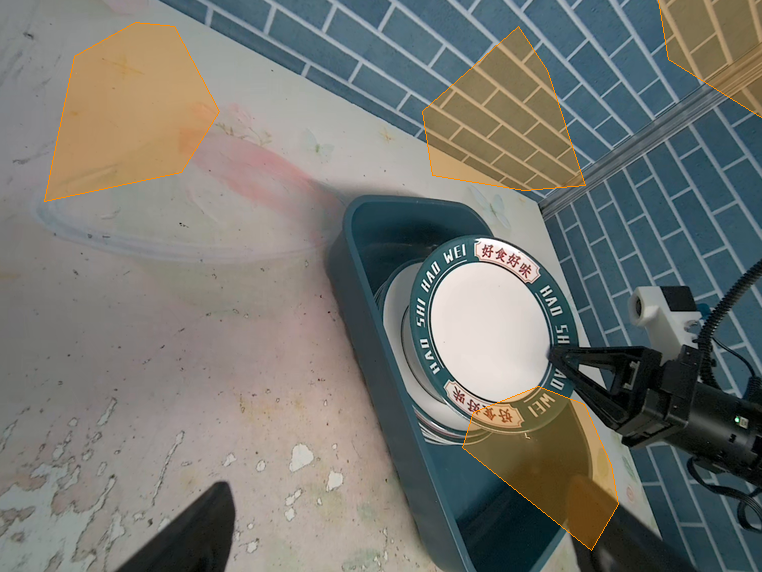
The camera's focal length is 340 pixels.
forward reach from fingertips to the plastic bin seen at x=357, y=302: 21.7cm
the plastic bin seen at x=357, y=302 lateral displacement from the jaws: left 3.6cm
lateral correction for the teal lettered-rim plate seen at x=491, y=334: right
